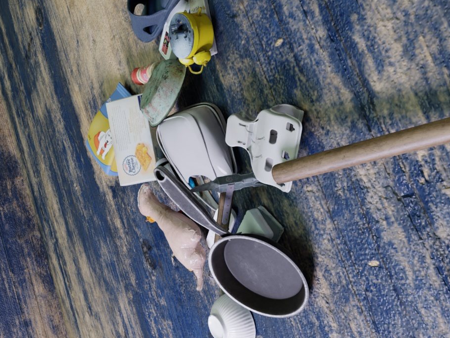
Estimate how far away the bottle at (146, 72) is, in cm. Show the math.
Opposite edges: (131, 72), (157, 64)
True span ≈ 6.3 cm
Span in pixels = √((157 − 131)² + (72 − 64)²) = 27 px
Focal length ≈ 450 px
Depth = focal length × true span / span in pixels = 450 × 6.3 / 27 = 105.0 cm
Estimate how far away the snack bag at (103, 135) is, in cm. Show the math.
Opposite edges: (119, 82), (105, 172)
True span ≈ 24.4 cm
Span in pixels = √((119 − 105)² + (172 − 82)²) = 91 px
Depth = focal length × true span / span in pixels = 450 × 24.4 / 91 = 120.7 cm
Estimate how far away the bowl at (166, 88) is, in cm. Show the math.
Opposite edges: (177, 58), (148, 121)
True span ≈ 14.5 cm
Span in pixels = √((177 − 148)² + (121 − 58)²) = 69 px
Depth = focal length × true span / span in pixels = 450 × 14.5 / 69 = 94.6 cm
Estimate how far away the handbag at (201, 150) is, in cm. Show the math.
Opposite edges: (184, 109), (208, 181)
True span ≈ 15.8 cm
Span in pixels = √((208 − 184)² + (181 − 109)²) = 76 px
Depth = focal length × true span / span in pixels = 450 × 15.8 / 76 = 93.6 cm
